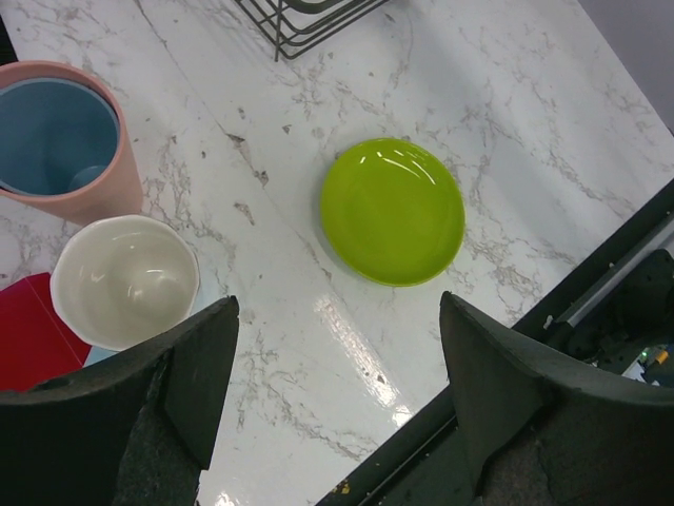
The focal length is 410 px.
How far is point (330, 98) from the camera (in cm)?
43.1
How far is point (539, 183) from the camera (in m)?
0.48
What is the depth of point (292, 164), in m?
0.41
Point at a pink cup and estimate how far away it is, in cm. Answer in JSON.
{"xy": [113, 194], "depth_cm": 27.1}
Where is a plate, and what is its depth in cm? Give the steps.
Pixel: (392, 205)
Edges: (392, 139), (392, 285)
Apparent span = 285 - 139 = 146 px
Real span ≈ 14.8 cm
Depth = focal length · real span / apparent span = 410 · 14.8 / 146 = 41.6 cm
